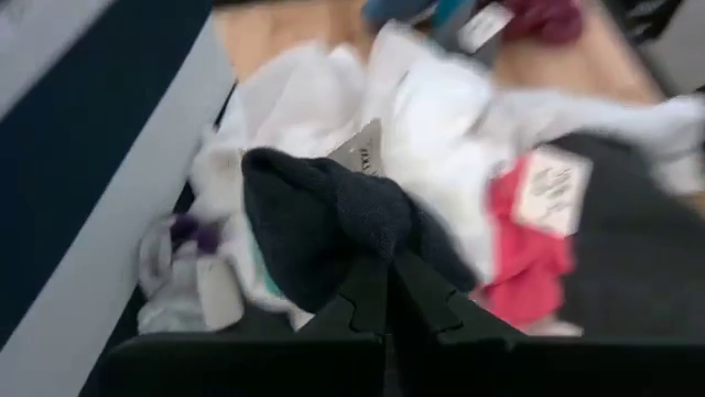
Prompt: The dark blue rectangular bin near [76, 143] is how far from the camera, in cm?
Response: 18.4 cm

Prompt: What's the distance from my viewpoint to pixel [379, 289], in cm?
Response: 7.5 cm

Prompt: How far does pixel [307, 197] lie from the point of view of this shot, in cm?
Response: 11.8 cm

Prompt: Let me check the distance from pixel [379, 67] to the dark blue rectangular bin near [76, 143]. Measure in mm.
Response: 231 mm

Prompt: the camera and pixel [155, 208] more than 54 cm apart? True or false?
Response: False

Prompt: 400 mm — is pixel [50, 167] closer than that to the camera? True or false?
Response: True

